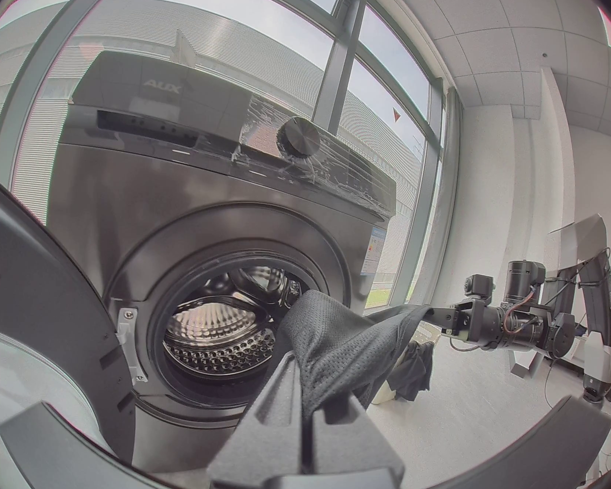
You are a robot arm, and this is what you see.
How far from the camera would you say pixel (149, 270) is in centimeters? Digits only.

19.0

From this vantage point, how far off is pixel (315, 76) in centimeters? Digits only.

95.1

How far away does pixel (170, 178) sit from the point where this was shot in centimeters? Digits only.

17.9

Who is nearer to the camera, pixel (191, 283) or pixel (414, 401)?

pixel (191, 283)

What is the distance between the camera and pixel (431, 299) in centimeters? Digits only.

200.5

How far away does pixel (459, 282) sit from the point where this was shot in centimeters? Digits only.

181.5

